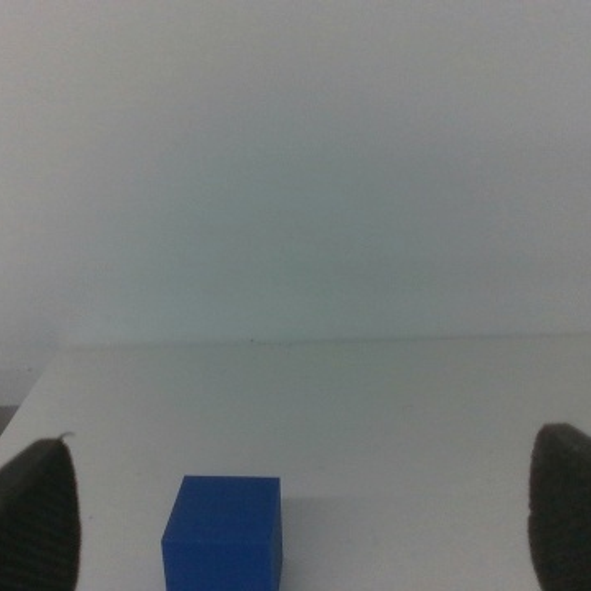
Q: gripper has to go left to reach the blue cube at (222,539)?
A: Yes.
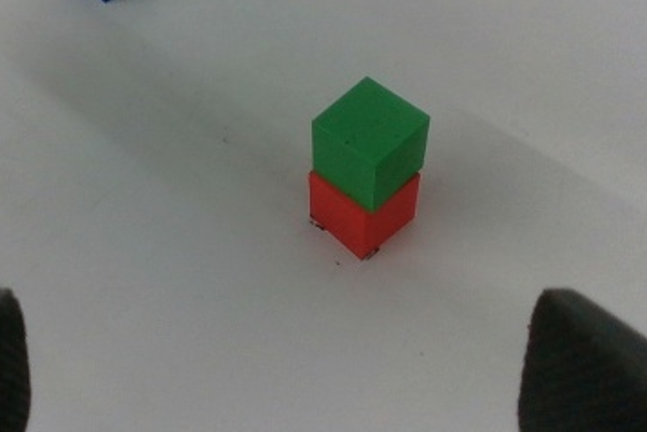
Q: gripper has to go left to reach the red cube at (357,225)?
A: No.
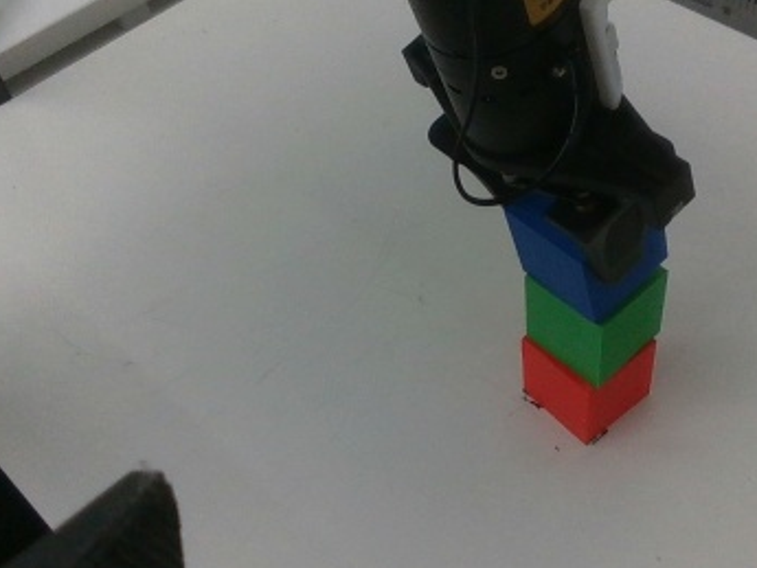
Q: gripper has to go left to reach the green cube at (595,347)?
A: No.
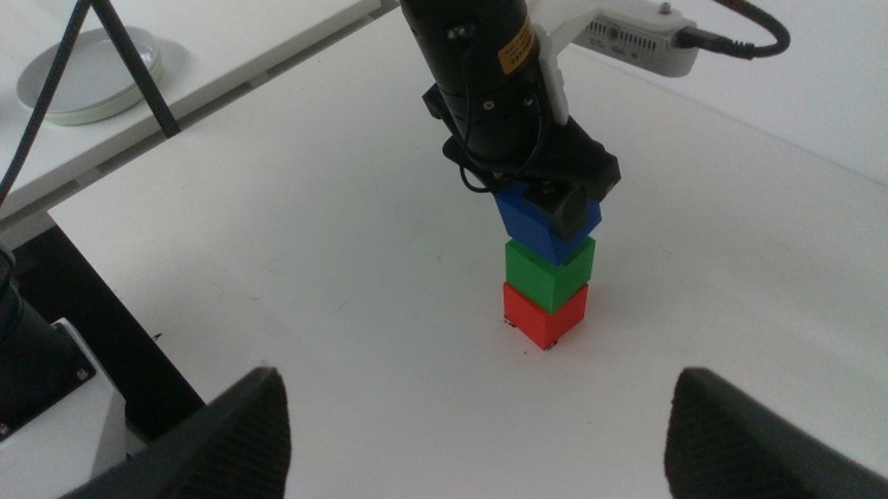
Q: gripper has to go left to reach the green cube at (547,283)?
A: No.
